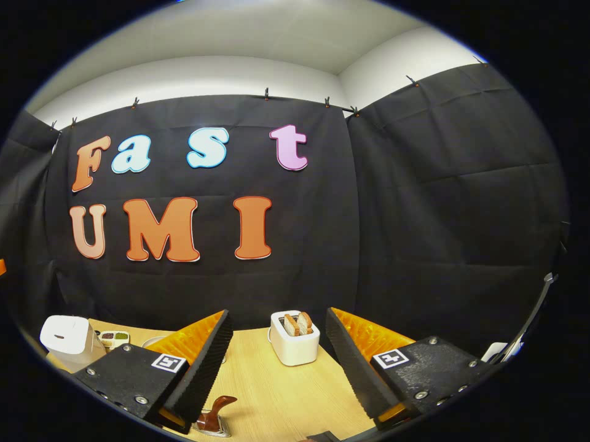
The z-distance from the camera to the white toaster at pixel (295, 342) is 46 cm.
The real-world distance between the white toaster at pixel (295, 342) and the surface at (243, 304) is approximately 44 cm.
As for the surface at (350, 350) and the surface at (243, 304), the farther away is the surface at (243, 304).
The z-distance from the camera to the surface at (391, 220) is 82 cm.
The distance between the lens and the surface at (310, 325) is 51 cm.
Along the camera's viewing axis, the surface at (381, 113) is 84 cm out.
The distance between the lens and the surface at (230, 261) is 81 cm.
